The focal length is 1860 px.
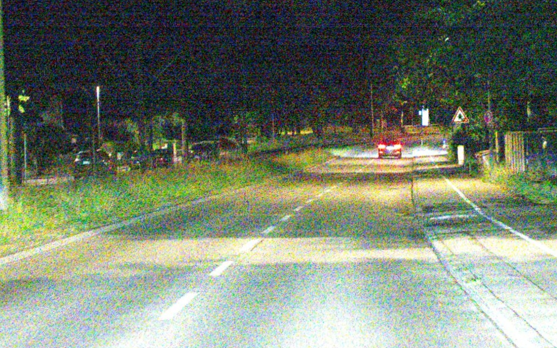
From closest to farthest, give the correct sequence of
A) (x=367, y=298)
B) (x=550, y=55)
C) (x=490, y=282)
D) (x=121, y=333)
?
(x=121, y=333) → (x=367, y=298) → (x=490, y=282) → (x=550, y=55)

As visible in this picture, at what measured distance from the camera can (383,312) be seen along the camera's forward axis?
17.0m

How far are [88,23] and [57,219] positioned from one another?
155 ft

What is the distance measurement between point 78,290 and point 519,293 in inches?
191

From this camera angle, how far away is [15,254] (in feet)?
81.5

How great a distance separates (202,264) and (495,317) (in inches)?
304

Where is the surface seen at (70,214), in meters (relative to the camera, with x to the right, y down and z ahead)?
(-3.80, 0.74, 34.15)

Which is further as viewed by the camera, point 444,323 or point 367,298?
point 367,298

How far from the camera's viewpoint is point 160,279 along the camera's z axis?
21.7 metres

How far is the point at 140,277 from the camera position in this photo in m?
21.6

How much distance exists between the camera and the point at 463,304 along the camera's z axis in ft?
59.2

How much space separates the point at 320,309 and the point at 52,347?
3.82 m

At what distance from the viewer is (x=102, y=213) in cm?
3634

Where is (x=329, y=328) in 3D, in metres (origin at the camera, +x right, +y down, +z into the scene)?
(0.43, 1.29, 15.65)

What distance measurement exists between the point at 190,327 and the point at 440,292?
181 inches

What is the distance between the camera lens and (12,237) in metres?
28.3

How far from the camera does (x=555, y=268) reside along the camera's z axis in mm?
21233

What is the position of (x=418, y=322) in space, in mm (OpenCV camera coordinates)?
(1222, 1289, 16147)

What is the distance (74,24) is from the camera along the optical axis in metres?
77.9

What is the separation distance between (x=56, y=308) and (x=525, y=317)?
4760 millimetres

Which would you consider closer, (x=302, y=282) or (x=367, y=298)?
(x=367, y=298)

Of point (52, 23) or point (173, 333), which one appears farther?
point (52, 23)

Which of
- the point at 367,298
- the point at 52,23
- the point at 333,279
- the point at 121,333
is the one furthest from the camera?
the point at 52,23
